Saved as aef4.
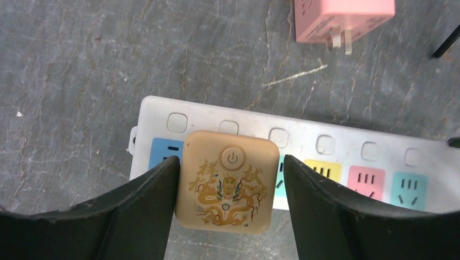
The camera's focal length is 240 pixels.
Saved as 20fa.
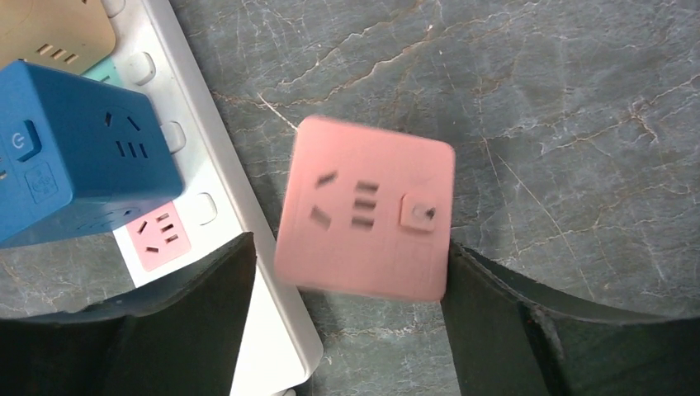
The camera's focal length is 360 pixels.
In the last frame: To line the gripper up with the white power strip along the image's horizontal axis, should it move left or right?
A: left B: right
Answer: A: left
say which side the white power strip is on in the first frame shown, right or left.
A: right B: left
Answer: A: right
